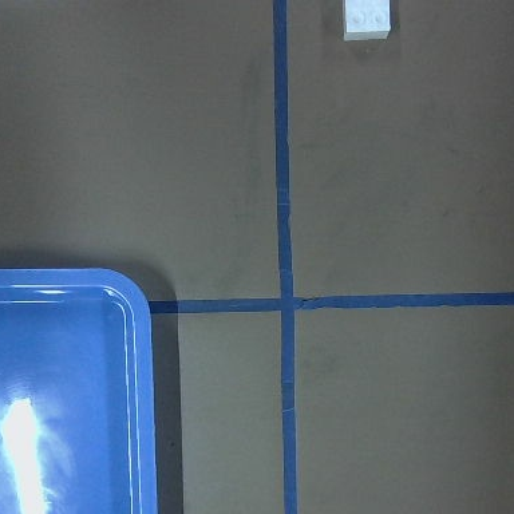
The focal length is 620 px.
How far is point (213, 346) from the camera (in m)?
0.487
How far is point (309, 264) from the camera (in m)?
0.482
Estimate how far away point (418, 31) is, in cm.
46.6
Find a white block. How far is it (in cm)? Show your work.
Position in the image: (360, 26)
Opposite edges: (344, 20), (390, 20)
Size in the image = 390 - 344 = 46 px
True size ≈ 3.2 cm
Distance from the camera = focal length · true size / size in the image = 620 · 3.2 / 46 = 43.1 cm
